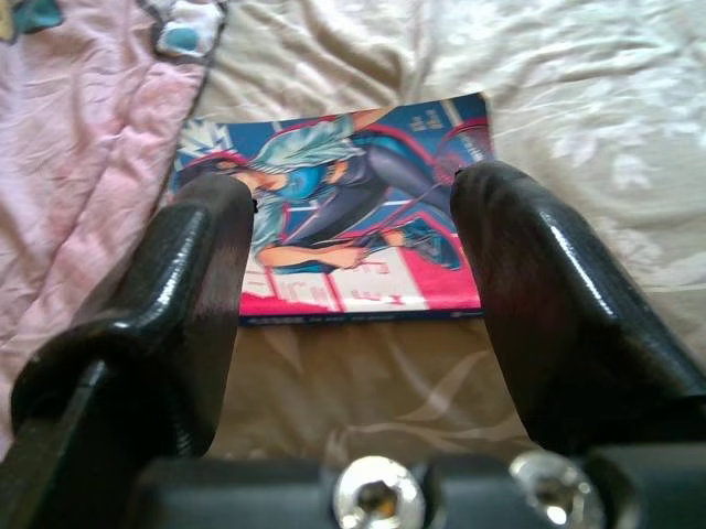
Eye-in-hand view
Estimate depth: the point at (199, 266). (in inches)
2.4 in.
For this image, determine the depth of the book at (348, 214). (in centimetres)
26.7 cm.
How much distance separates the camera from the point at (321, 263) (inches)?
9.9 in.
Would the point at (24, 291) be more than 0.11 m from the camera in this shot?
Yes.
